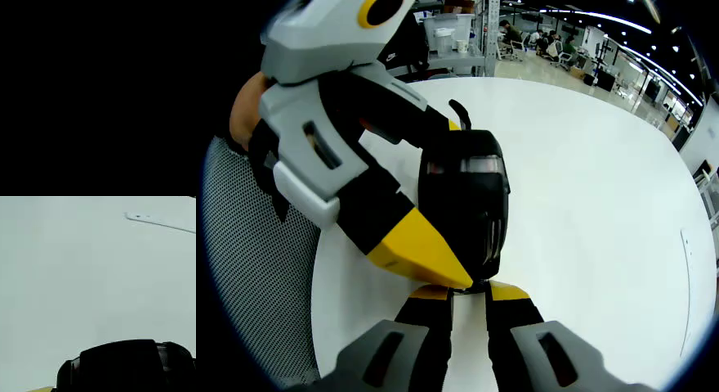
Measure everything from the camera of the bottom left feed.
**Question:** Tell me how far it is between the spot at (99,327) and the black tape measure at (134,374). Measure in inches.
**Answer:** 4.7

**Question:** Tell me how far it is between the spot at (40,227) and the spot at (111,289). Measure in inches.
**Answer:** 7.8

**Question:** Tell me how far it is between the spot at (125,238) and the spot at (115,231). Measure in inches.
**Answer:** 1.2

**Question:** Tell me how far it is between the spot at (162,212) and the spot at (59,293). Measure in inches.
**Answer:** 16.1

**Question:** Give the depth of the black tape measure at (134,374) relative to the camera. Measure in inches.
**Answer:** 3.1

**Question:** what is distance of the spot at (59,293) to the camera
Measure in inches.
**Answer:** 8.9

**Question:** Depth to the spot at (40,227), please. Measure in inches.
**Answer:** 13.5

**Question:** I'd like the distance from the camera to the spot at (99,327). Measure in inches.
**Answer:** 7.7

